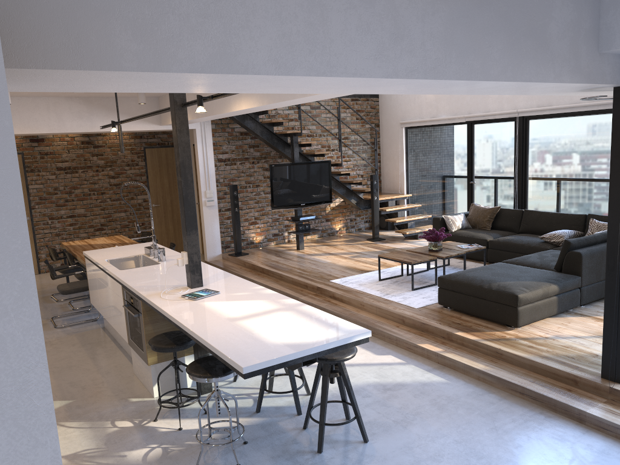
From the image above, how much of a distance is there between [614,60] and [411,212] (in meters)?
7.34

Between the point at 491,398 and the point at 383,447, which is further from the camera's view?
the point at 491,398

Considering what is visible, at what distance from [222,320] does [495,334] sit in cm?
269

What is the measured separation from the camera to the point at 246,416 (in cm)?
404

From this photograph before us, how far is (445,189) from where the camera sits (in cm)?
981

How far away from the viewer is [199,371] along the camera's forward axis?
3.33 metres

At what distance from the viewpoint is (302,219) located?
8.96 m

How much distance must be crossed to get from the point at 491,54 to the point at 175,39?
1.66 metres

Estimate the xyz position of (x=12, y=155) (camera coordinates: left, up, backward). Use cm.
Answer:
(53, 15, -95)

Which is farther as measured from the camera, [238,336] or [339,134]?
[339,134]

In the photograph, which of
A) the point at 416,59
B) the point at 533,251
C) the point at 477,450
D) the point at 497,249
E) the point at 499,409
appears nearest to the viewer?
the point at 416,59

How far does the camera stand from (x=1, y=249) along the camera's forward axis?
0.96 m

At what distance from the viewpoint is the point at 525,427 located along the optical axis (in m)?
3.68

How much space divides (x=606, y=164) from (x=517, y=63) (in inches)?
210

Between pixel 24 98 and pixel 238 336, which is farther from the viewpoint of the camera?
pixel 24 98

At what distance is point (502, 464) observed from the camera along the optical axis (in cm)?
328

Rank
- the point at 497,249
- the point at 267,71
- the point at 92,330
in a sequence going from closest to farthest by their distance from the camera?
the point at 267,71 → the point at 92,330 → the point at 497,249

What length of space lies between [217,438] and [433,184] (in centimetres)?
736

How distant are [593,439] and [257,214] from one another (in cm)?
706

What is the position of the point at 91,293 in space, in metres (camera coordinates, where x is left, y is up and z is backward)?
(2.55, -0.62, -6.24)

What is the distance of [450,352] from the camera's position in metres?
4.79

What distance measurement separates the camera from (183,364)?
158 inches

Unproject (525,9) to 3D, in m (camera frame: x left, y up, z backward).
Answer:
(-1.13, 1.22, -2.83)
